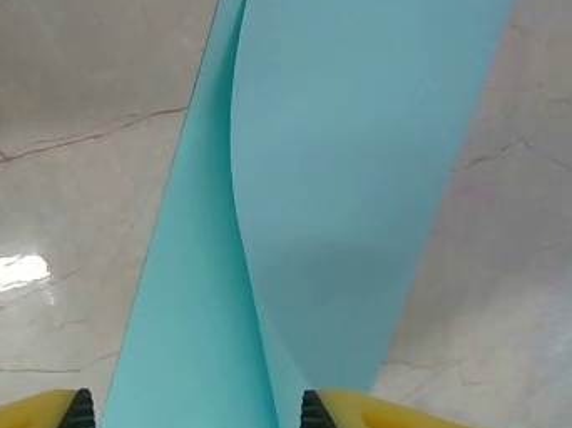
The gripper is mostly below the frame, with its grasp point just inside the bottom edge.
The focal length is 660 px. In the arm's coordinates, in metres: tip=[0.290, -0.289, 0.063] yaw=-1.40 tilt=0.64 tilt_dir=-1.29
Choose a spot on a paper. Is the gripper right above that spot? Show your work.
Paper: pixel (368, 106)
Spot straight below the gripper: (56, 286)
Gap right in the picture ≈ 0.084 m
Gap up in the picture ≈ 0.022 m
Picture right, in the arm's axes = (cos(yaw), sin(yaw)) = (cos(-1.40), sin(-1.40)) = (0.170, -0.985)
Picture up, in the arm's axes = (-sin(yaw), cos(yaw)) = (0.985, 0.170)
Move = gap right * picture right + gap up * picture up = 0.084 * (0.170, -0.985) + 0.022 * (0.985, 0.170) = (0.036, -0.079) m
Target = tip + move = (0.290, -0.289) + (0.036, -0.079) = (0.326, -0.368) m
Distance to move = sqrt(0.036^2 + (-0.079)^2) = 0.087 m
Lined up (within 0.02 m)? 0.087 >= 0.02, so no
